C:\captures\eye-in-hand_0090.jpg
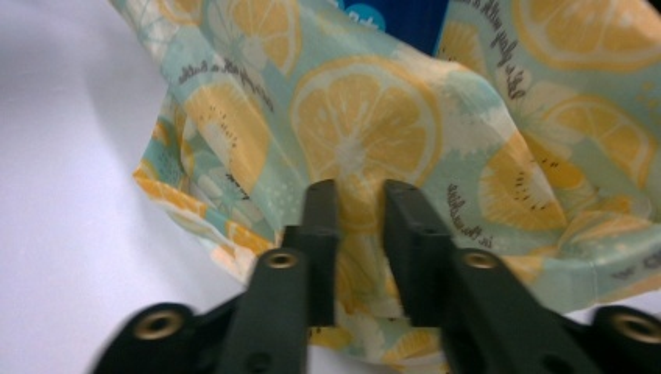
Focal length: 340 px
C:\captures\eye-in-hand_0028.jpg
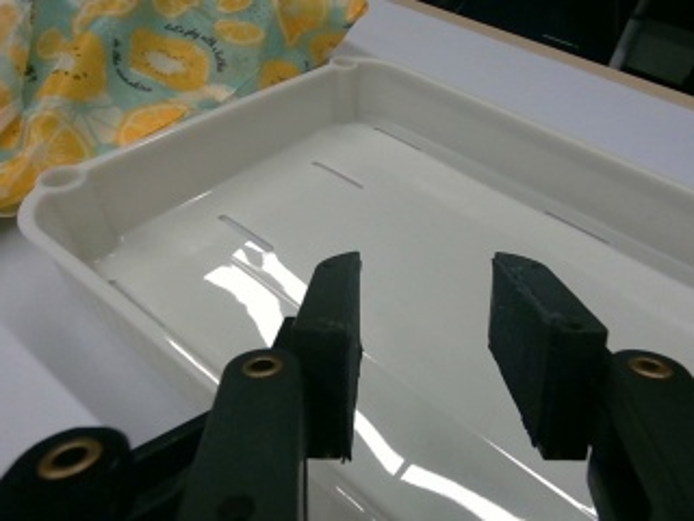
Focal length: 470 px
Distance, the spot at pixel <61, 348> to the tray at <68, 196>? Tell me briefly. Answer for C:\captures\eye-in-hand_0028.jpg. The spot at pixel <61, 348> and the tray at <68, 196> sit about 56 mm from each other.
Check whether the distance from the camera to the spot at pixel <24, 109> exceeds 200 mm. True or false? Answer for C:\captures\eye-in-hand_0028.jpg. True.
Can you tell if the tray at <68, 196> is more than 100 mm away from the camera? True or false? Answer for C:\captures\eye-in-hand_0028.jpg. True.
